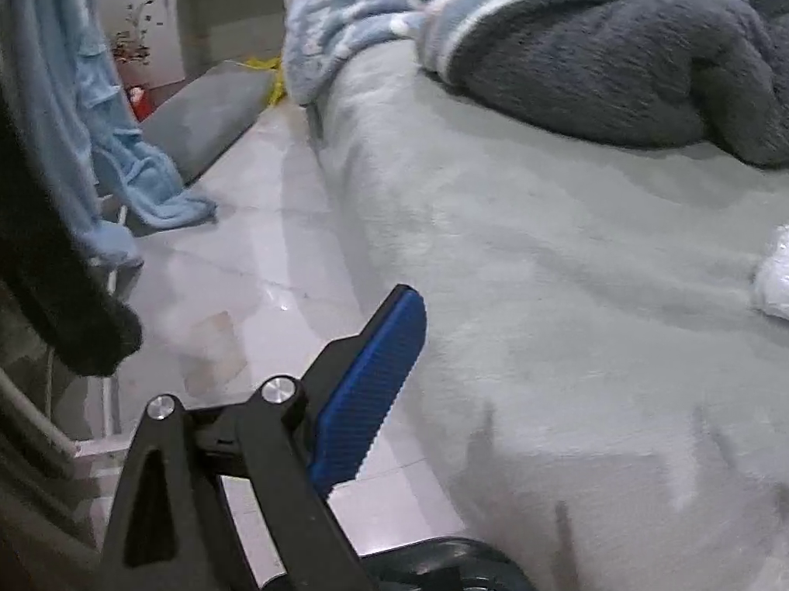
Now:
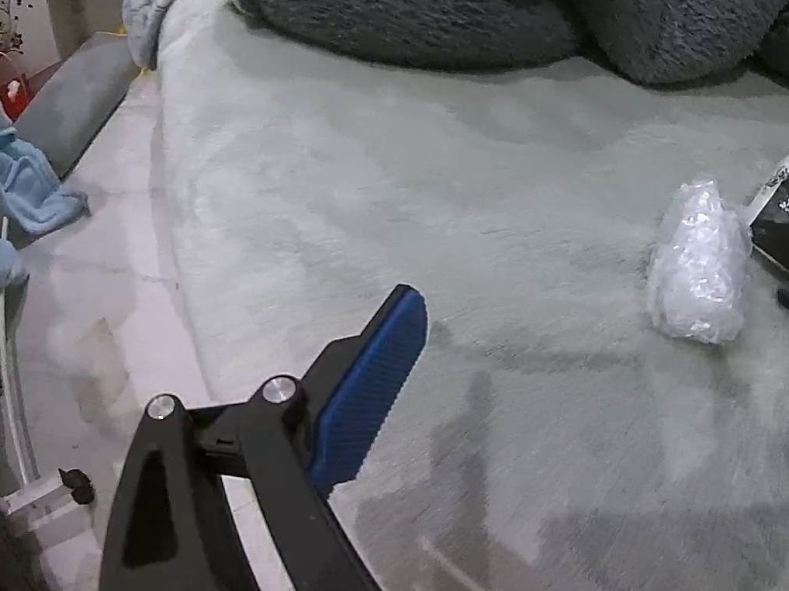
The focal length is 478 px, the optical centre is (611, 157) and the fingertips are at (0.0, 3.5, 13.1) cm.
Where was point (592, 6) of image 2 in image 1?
[718, 106]
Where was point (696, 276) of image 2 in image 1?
[784, 273]
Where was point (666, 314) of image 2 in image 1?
[765, 295]
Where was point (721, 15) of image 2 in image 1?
out of view
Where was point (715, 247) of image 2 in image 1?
out of view
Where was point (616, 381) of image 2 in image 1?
[723, 346]
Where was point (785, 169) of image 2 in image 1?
out of view
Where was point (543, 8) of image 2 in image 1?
[684, 105]
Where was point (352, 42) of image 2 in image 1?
[546, 117]
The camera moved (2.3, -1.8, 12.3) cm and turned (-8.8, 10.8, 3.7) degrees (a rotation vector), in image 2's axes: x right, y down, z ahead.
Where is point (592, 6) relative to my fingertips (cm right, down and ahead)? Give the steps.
Same point in image 1: (718, 106)
Lens distortion: too large to triangulate
Estimated depth ≈ 28.3 cm
Right of the camera ≈ -1.2 cm
Down from the camera ≈ -9.3 cm
From the fingertips = (right, down, depth) − fingertips = (-1.2, -9.3, 28.3) − (0.0, 3.5, 13.1) = (-1.2, -12.8, 15.2) cm
Would closing now pinch that exact spot? no
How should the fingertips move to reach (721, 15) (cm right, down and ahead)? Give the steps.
Same point in image 1: out of view, so can't triangulate
Estimated depth ≈ 29.3 cm
Right of the camera ≈ 7.1 cm
Down from the camera ≈ -9.2 cm
From the fingertips = (right, down, depth) − fingertips = (7.1, -9.2, 29.3) − (0.0, 3.5, 13.1) = (7.1, -12.7, 16.2) cm
Would closing now pinch that exact spot? no
